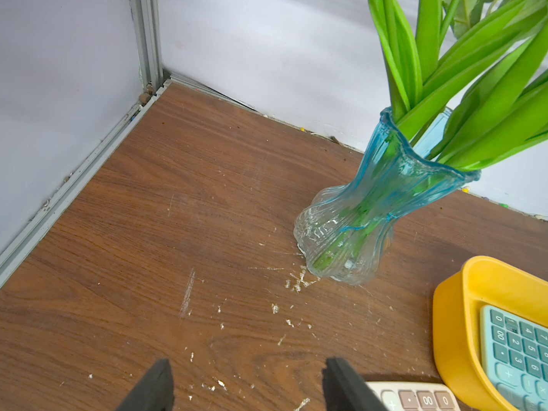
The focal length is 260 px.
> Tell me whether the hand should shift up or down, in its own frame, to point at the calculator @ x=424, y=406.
down
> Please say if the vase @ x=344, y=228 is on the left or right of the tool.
right
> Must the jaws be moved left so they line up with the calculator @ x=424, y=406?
no
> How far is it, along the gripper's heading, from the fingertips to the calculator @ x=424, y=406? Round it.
10 centimetres
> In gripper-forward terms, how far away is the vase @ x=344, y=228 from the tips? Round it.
18 centimetres
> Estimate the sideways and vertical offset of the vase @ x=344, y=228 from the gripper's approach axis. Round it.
11 centimetres right; 4 centimetres down
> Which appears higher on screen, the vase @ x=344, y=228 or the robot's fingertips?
the vase @ x=344, y=228
